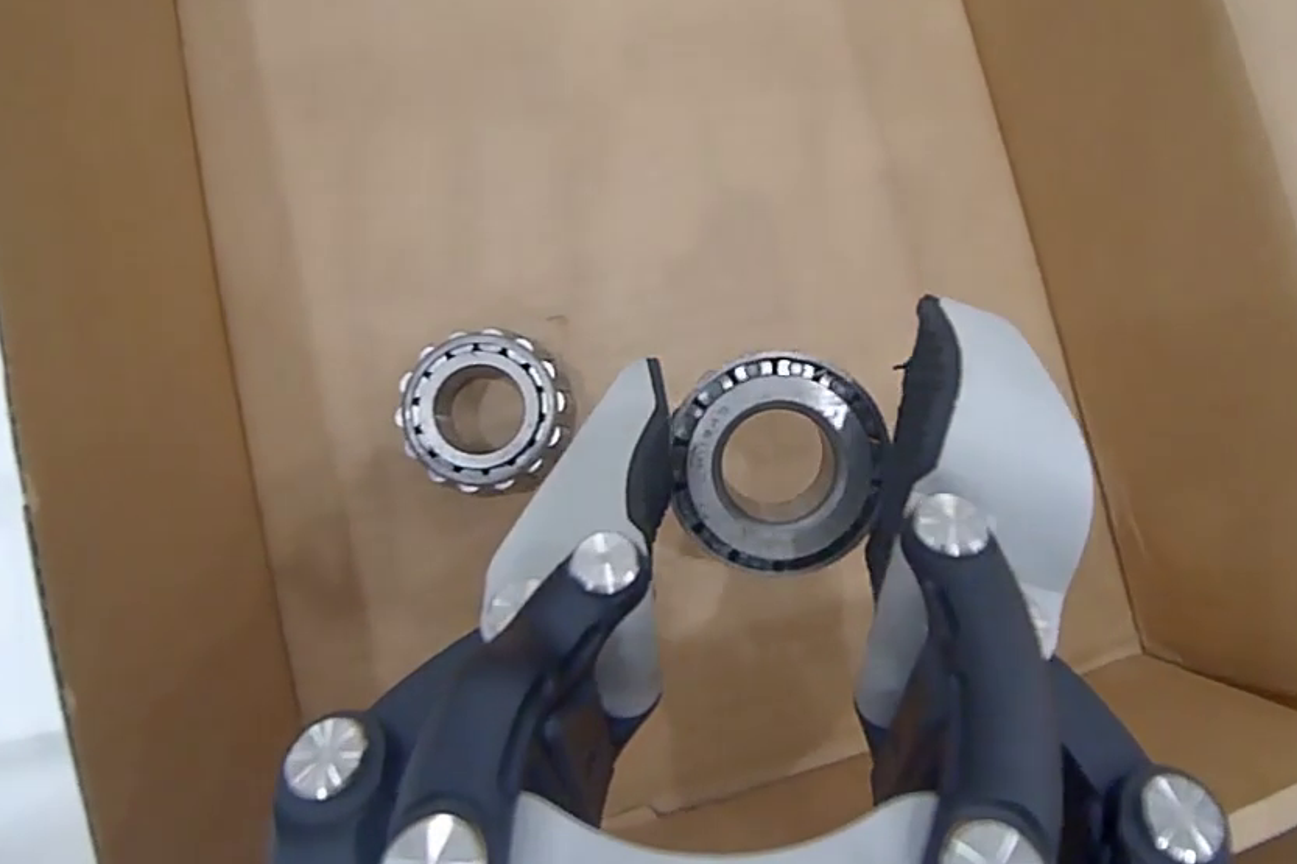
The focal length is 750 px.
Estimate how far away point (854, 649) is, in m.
0.176
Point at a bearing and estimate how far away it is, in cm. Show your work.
Position in the image: (713, 497)
Edge pixels: (779, 352), (779, 573)
Span in the image = 573 - 352 = 221 px
Real span: about 3.7 cm
Distance from the camera = focal length * real span / span in the image = 750 * 3.7 / 221 = 12.6 cm
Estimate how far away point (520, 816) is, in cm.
6.2
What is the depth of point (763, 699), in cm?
17.2
